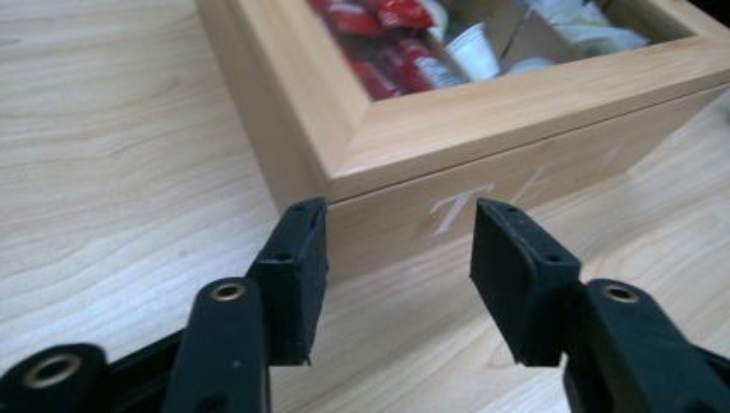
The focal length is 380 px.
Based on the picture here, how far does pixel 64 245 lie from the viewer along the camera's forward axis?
163 mm

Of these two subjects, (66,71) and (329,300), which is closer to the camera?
(329,300)

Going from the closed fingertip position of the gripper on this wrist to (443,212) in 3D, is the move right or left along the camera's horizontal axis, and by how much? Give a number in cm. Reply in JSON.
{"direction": "right", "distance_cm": 2.4}

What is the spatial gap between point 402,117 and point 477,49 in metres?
0.12

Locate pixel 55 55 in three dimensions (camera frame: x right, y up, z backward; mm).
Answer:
(-182, 89, -218)

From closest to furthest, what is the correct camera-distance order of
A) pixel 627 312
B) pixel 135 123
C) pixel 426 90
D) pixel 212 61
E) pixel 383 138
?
pixel 627 312, pixel 383 138, pixel 426 90, pixel 135 123, pixel 212 61

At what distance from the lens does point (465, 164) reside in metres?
0.13

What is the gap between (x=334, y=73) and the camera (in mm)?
123

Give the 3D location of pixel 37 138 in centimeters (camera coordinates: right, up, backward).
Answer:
(-16.6, 3.5, -18.7)

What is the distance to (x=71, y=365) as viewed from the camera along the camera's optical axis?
0.174 ft

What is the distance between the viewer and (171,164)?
19.3 centimetres

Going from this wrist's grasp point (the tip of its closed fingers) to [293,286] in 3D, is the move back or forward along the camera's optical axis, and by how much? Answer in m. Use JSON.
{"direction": "back", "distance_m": 0.041}

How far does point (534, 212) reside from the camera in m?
0.22

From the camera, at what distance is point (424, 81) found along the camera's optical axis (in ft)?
0.51

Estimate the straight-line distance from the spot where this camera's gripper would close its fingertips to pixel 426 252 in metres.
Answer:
0.08

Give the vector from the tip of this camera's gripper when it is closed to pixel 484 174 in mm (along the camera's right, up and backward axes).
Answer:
(37, 20, -33)

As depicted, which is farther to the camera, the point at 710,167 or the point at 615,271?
the point at 710,167

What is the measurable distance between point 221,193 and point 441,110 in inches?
4.79

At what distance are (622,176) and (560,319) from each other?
226 millimetres

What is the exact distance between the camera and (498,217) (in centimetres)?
8.8

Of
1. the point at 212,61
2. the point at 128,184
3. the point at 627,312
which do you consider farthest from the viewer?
the point at 212,61

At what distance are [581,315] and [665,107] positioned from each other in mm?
165

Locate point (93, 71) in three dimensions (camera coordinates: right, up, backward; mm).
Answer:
(-159, 79, -217)

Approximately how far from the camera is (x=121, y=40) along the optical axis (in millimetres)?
235

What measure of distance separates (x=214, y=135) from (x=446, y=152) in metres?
0.14

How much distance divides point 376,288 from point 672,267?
178 millimetres

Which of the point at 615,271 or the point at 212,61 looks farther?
the point at 212,61
